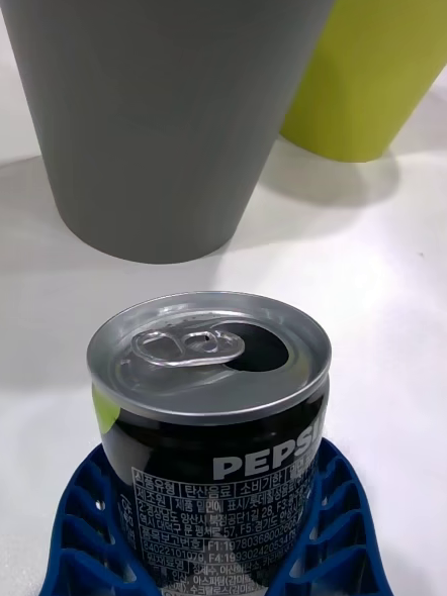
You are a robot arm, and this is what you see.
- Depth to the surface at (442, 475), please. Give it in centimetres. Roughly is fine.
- 24 centimetres
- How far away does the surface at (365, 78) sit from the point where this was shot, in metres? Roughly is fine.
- 0.38 metres
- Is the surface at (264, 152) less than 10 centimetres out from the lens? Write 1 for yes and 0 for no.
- 0
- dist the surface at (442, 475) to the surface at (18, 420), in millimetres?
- 251 millimetres
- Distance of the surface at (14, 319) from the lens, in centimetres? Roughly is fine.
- 24 centimetres
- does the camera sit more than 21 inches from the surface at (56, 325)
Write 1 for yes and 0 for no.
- 0
